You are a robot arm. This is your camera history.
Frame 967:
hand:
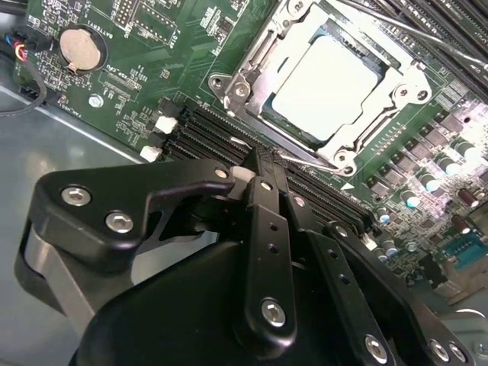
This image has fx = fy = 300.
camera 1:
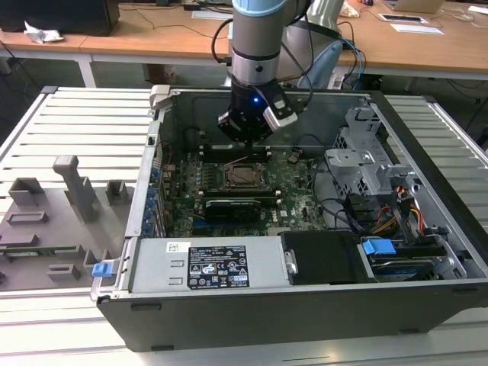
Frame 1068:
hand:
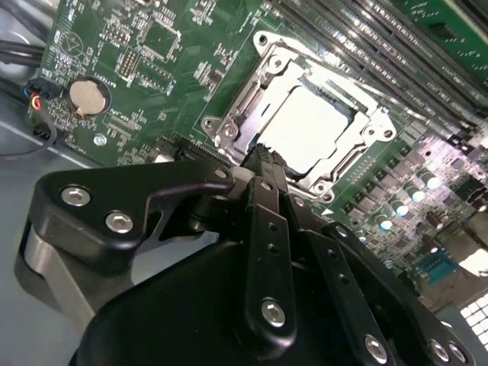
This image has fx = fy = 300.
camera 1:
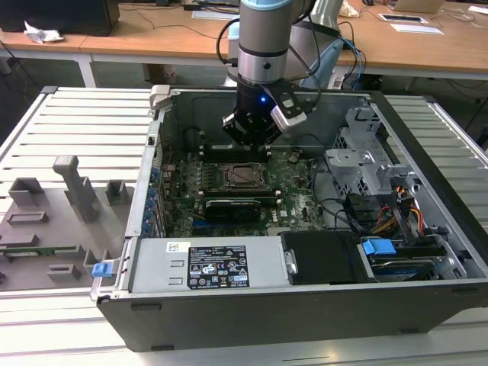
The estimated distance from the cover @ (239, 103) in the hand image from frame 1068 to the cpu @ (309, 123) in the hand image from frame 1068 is 0.04 m.
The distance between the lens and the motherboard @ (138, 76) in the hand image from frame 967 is 0.16 m.
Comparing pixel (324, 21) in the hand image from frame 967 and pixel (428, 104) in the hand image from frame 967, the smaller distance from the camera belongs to pixel (324, 21) in the hand image from frame 967.
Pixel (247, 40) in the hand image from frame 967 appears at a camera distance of 0.15 m.
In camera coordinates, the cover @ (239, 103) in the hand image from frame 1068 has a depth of 0.17 m.
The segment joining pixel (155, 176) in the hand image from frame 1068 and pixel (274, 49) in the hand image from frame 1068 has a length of 0.10 m.
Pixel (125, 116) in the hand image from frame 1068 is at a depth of 0.18 m.
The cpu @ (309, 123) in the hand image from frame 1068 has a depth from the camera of 0.17 m.
